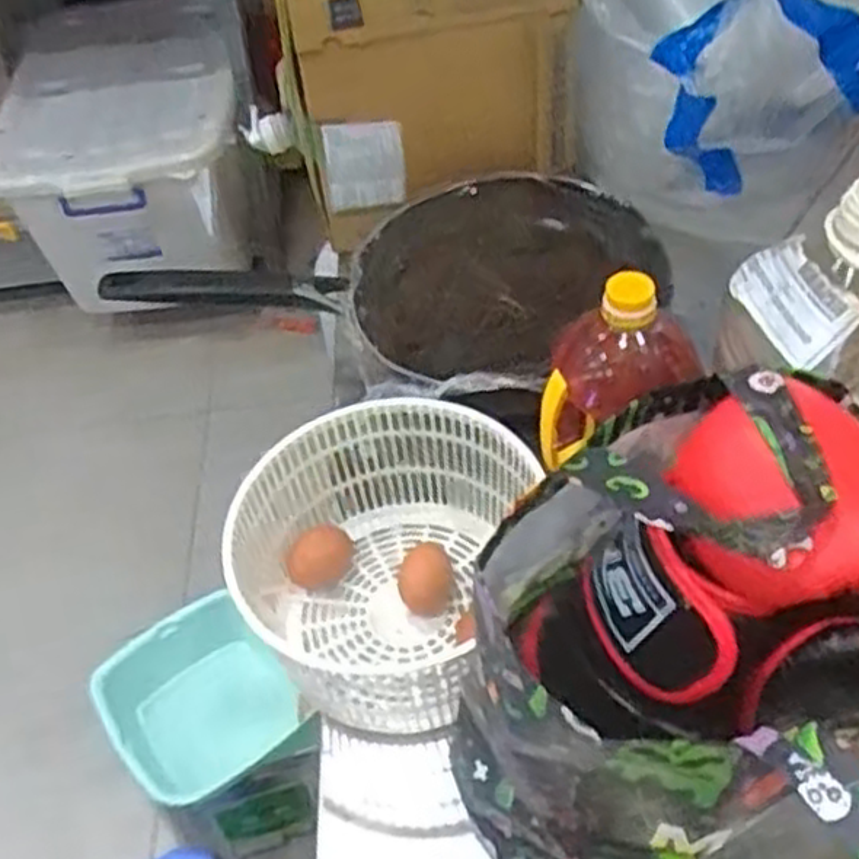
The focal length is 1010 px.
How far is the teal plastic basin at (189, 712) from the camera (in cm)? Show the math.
Endpoints: (115, 751), (279, 660)
Physical size: about 22.2 cm
Apparent size = sqrt((279 - 115)^2 + (751 - 660)^2) = 188 px
Depth = focal length * physical size / apparent size = 1010 * 22.2 / 188 = 119.3 cm
